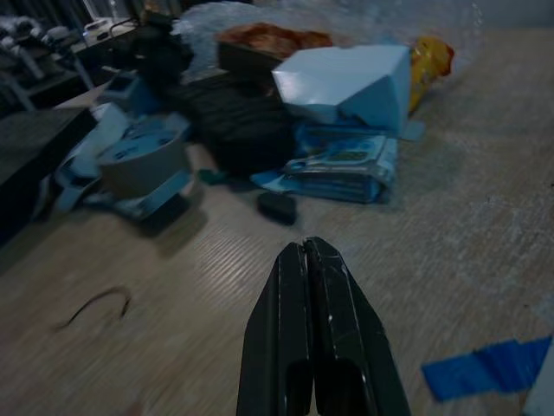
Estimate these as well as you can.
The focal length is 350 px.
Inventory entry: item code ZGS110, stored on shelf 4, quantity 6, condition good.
Question: Tell me if the point near (143, 165) is nearer to the camera than 6 inches. Answer yes or no.
Answer: no

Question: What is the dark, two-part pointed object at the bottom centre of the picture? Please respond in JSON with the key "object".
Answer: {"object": "gripper fingers"}

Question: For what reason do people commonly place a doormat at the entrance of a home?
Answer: A doormat allows people to wipe dirt and moisture from their shoes before entering.

Question: Is the surface at (529, 302) located more distant from the camera compared to the surface at (497, 237)? Answer yes or no.
Answer: no

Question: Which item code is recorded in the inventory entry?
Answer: ZGS110

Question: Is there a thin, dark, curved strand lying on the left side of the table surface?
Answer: Yes, there is.

Question: What's the depth of the point near (342, 159) in this frame?
Answer: The camera is 11.8 inches from the point near (342, 159).

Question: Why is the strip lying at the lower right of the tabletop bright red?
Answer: It is blue, not red.

